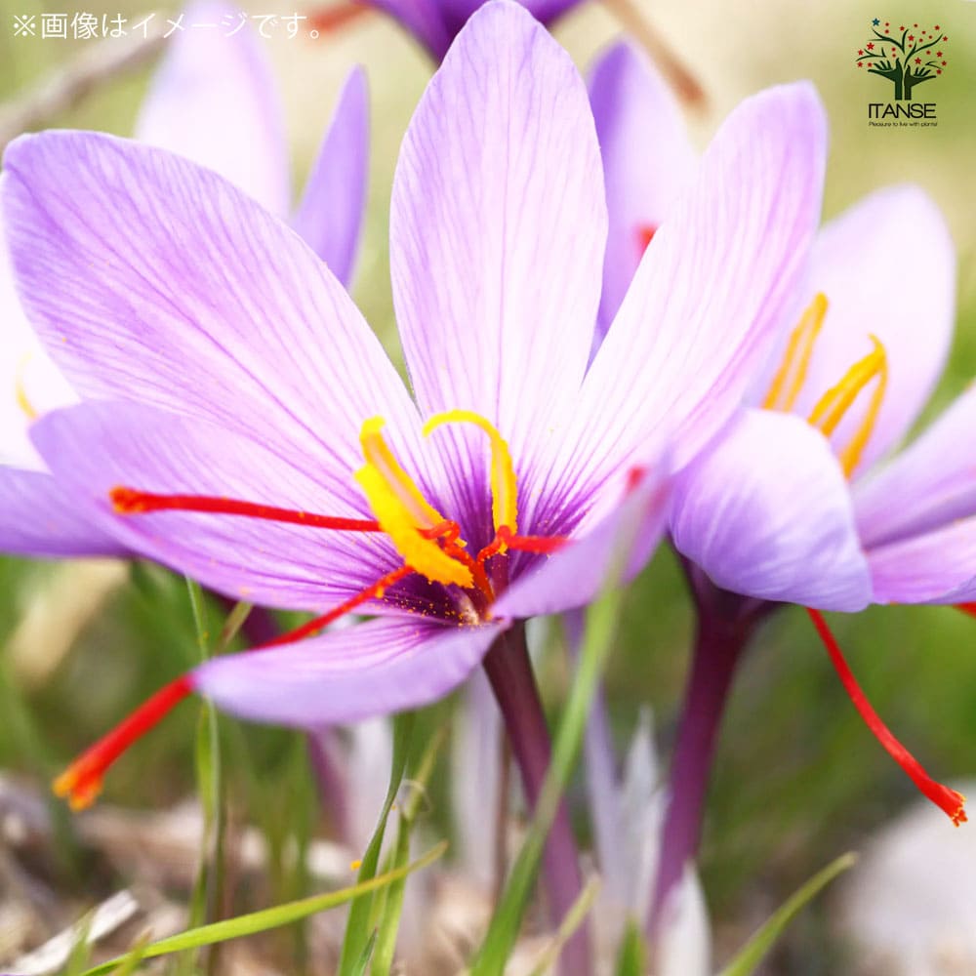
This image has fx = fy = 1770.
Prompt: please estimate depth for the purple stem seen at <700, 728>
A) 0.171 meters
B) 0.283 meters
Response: A

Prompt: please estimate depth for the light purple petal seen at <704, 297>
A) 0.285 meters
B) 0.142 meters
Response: B

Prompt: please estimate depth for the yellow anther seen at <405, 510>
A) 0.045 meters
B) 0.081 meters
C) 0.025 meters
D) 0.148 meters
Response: D

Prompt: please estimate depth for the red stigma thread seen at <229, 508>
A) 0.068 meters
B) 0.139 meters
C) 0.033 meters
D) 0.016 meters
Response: B

